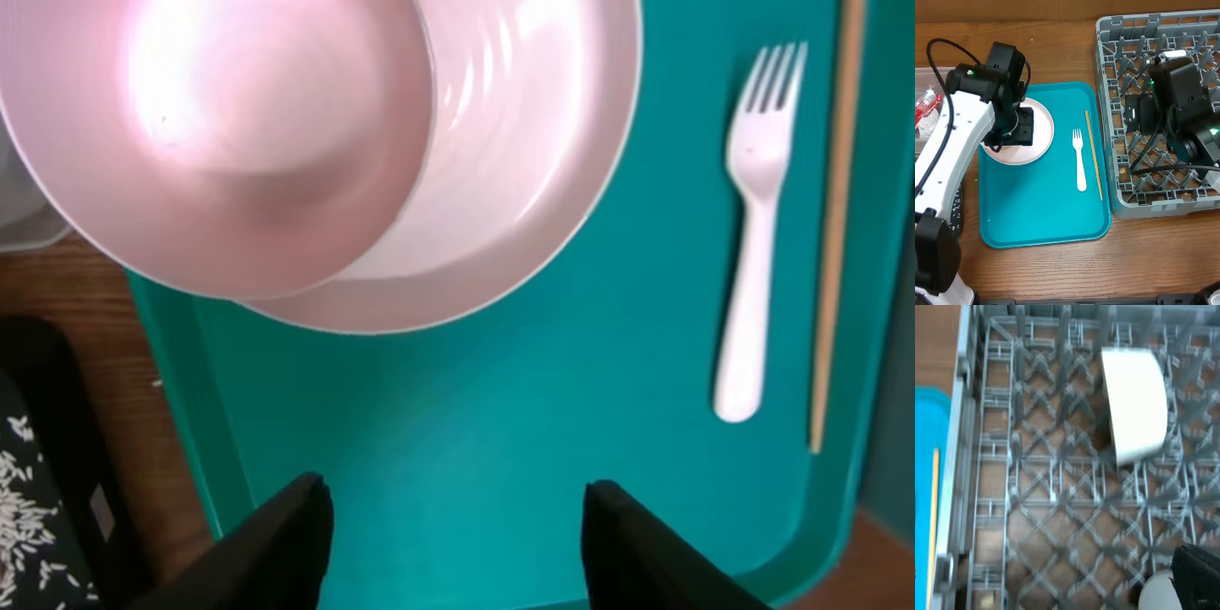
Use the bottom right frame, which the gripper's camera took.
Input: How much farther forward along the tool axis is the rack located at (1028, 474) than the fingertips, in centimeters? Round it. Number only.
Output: 22
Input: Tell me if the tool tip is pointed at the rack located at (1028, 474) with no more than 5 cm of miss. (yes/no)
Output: No
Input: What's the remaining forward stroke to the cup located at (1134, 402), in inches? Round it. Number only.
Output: 6
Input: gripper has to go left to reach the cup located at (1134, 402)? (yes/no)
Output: No
